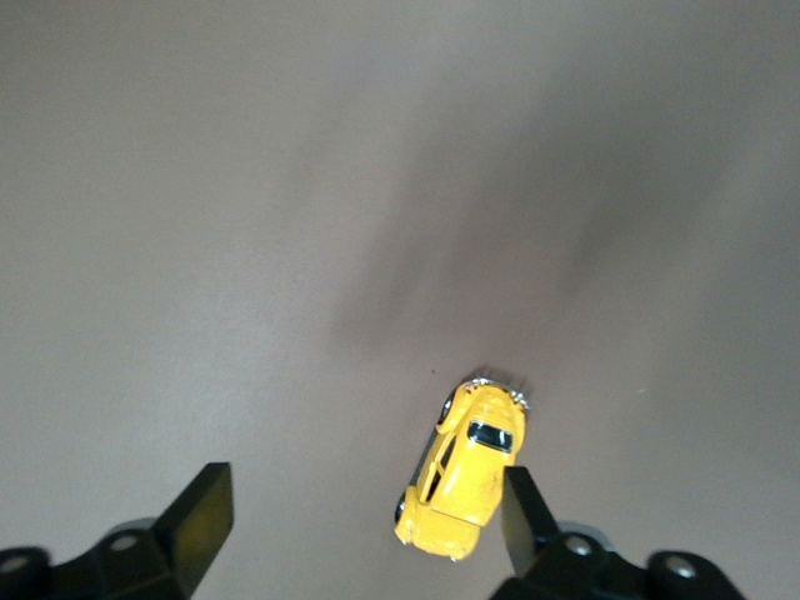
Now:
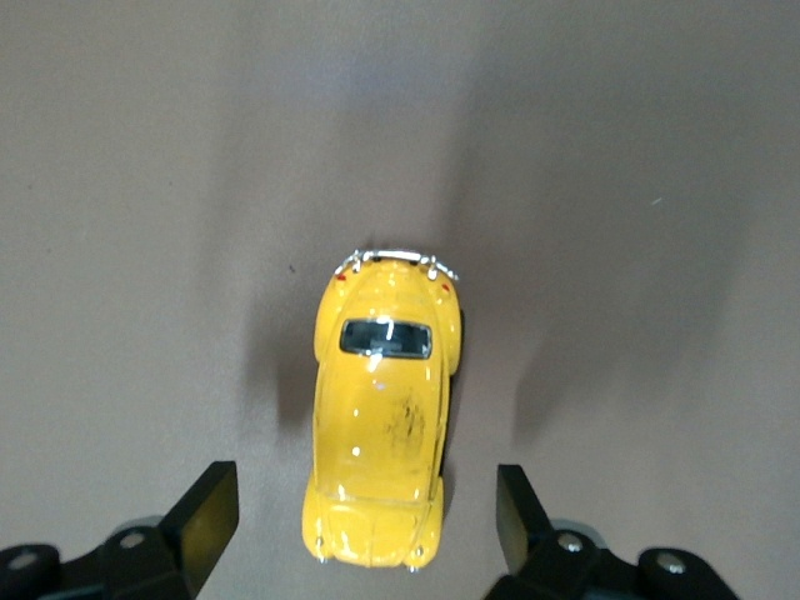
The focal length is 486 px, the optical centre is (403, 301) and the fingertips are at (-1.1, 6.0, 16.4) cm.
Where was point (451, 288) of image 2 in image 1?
[524, 413]
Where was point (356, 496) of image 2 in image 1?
[444, 513]
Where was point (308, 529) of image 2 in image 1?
[402, 523]
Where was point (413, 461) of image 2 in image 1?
[488, 504]
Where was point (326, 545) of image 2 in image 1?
[411, 535]
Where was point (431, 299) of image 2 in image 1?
[515, 418]
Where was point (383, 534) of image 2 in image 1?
[447, 536]
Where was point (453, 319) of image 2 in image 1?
[523, 432]
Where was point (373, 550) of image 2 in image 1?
[437, 544]
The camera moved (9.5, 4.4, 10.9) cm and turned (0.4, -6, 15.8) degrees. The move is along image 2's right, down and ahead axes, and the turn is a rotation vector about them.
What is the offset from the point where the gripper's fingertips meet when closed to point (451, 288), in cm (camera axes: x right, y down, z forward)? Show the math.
In image 1: (524, 413)
Lens distortion: small
Corrected for the turn = (524, 413) rotated by (-0.4, 6, -15.8) degrees = (607, 375)
Disparity in x = 607 − 451 = 156 px
Pixels from centre = 607 − 403 = 204 px
Depth = (focal length × move right − pixels from centre × move ahead) ÷ disparity = (486 × 9.5 − 204 × 10.9) ÷ 156 = (4617 − 2223.6) ÷ 156 = 2393.4 ÷ 156 = 15.3 cm
Right of the camera = (x − centre x) × depth ÷ focal length = (451 − 403) × 15.3 ÷ 486 = 1.5 cm
Down from the camera = (y − centre y) × depth ÷ focal length = (288 − 301) × 15.3 ÷ 486 = -0.4 cm
Offset = (right, down, depth) − fingertips = (1.5, -0.4, 15.3) − (-1.1, 6.0, 16.4) = (2.6, -6.4, -1.1) cm
Would closing now pinch that exact spot? no
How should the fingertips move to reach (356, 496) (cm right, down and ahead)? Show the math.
In image 1: (444, 513)
Lens distortion: small
Corrected for the turn = (444, 513) rotated by (-0.4, 6, -15.8) degrees = (554, 495)
Disparity in x = 554 − 356 = 198 px
Pixels from centre = 554 − 403 = 151 px
Depth = (focal length × move right − pixels from centre × move ahead) ÷ disparity = (486 × 9.5 − 151 × 10.9) ÷ 198 = (4617 − 1645.9) ÷ 198 = 2971.1 ÷ 198 = 15.0 cm
Right of the camera = (x − centre x) × depth ÷ focal length = (356 − 403) × 15.0 ÷ 486 = -1.5 cm
Down from the camera = (y − centre y) × depth ÷ focal length = (496 − 301) × 15.0 ÷ 486 = 6.0 cm
Offset = (right, down, depth) − fingertips = (-1.5, 6.0, 15.0) − (-1.1, 6.0, 16.4) = (-0.4, 0.0, -1.4) cm
Would closing now pinch that exact spot? yes
